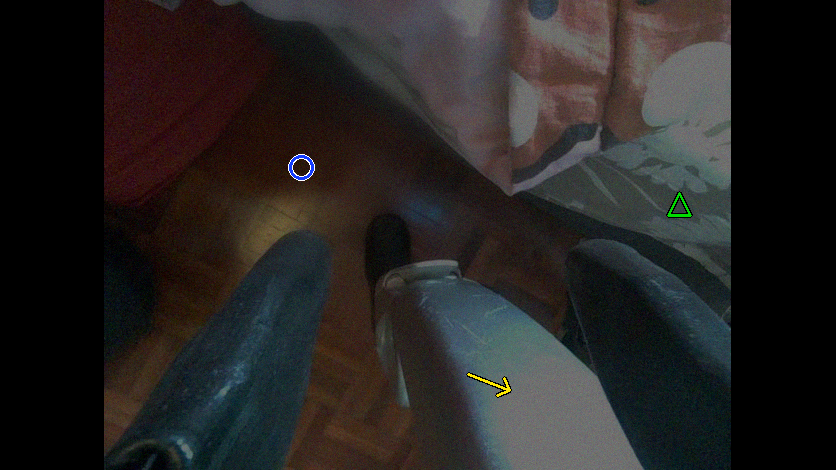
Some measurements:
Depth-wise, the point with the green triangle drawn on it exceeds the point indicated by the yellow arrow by 0.166 metres.
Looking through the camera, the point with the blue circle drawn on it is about 0.609 metres away.
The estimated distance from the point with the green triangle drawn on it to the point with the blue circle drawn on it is 0.502 metres.
